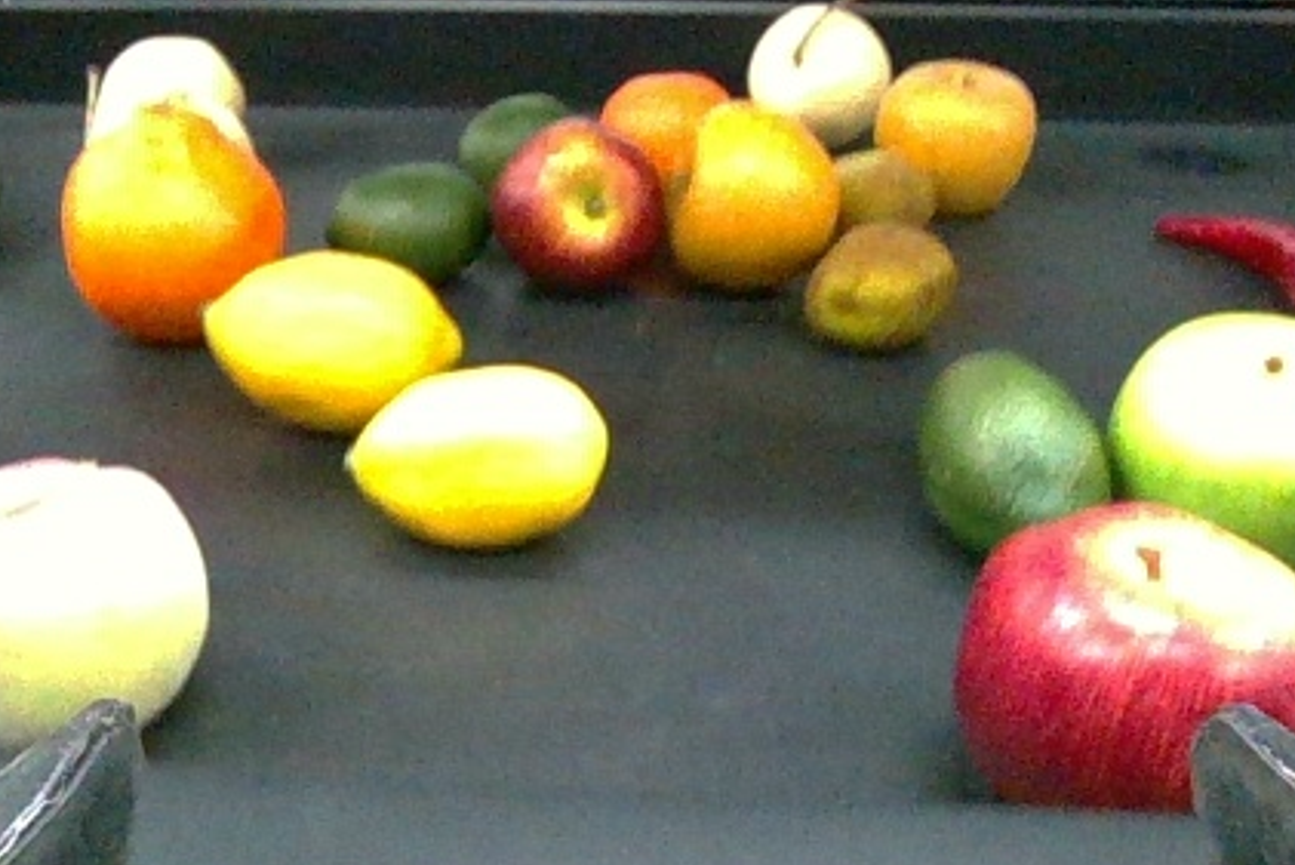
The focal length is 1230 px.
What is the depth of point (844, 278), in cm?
53.0
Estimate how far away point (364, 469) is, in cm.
39.7
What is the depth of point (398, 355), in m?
0.450
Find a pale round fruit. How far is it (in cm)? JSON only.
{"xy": [41, 598], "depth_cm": 28.2}
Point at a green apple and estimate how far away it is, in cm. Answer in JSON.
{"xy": [1259, 429], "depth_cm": 35.8}
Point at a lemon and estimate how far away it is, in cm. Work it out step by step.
Position in the image: (481, 454)
Opposite edges: (346, 457), (607, 457)
Apparent size = 607 - 346 = 261 px
Real size ≈ 8.5 cm
Depth = focal length · real size / apparent size = 1230 · 8.5 / 261 = 40.1 cm
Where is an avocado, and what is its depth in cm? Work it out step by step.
Position in the image: (1004, 444)
Opposite edges: (920, 480), (1080, 408)
Apparent size = √((1080 - 920)² + (480 - 408)²) = 175 px
Real size ≈ 5.4 cm
Depth = focal length · real size / apparent size = 1230 · 5.4 / 175 = 38.0 cm
